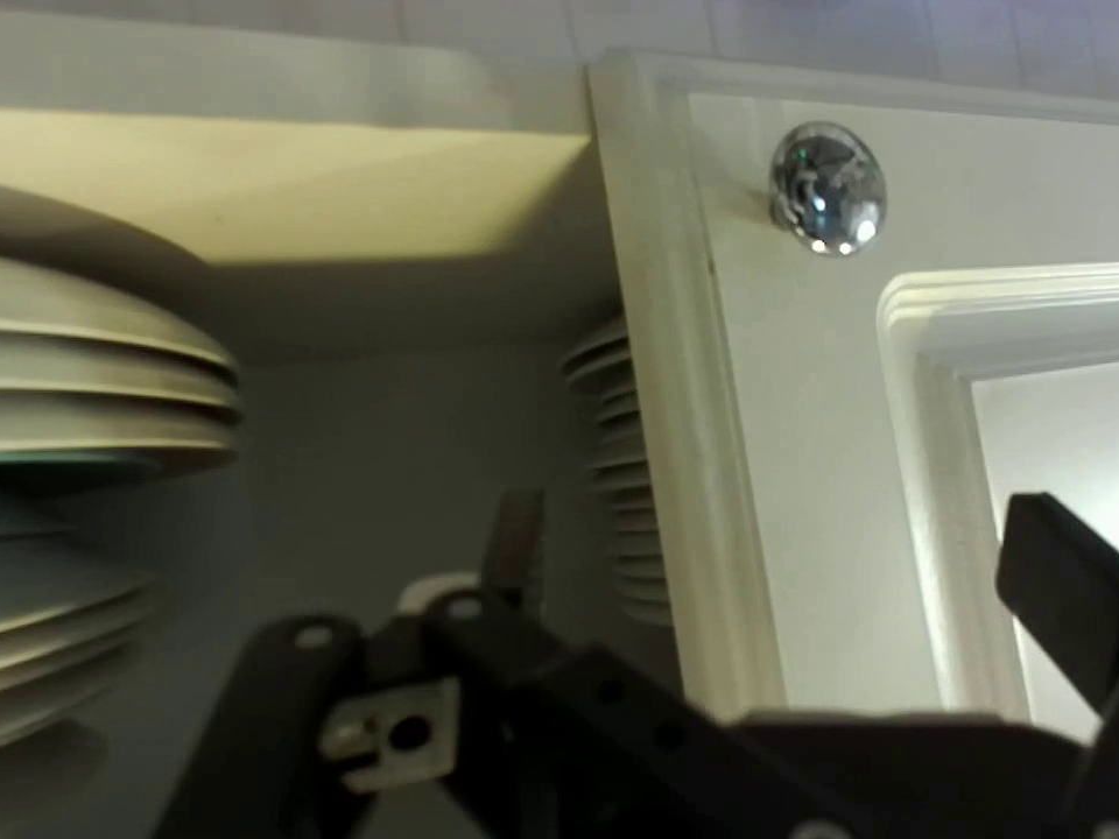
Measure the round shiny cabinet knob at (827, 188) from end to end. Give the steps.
Real size ~ 2.8 cm
Edges: (822, 253), (834, 124)
Size in pixels = sqrt((834 - 822)**2 + (253 - 124)**2) = 130 px
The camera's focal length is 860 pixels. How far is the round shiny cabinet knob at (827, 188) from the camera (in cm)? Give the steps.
Distance = focal length * real size / size in pixels = 860 * 2.8 / 130 = 18.5 cm
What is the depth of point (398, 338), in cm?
41.4
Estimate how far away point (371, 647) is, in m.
0.11
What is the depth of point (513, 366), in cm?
48.6
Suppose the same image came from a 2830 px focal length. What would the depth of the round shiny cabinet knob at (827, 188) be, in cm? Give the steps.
Distance = focal length * real size / size in pixels = 2830 * 2.8 / 130 = 61.0 cm
